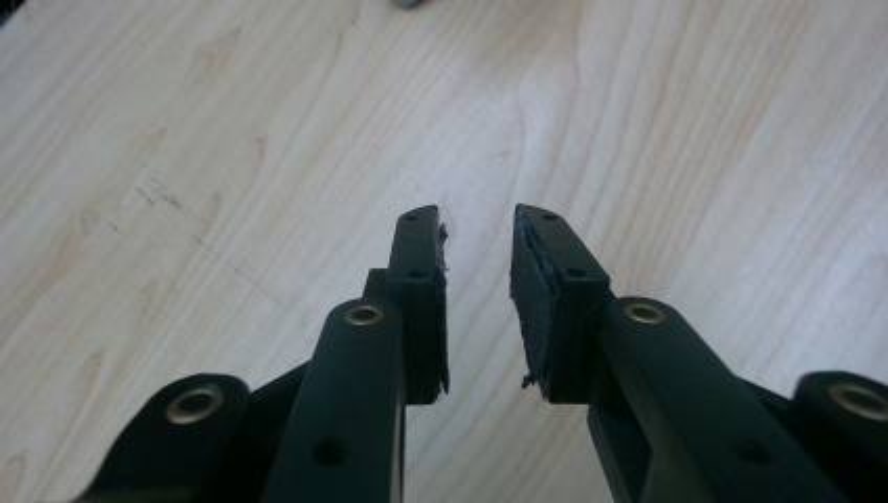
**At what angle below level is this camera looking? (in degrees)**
66

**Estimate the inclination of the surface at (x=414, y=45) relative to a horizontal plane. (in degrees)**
0

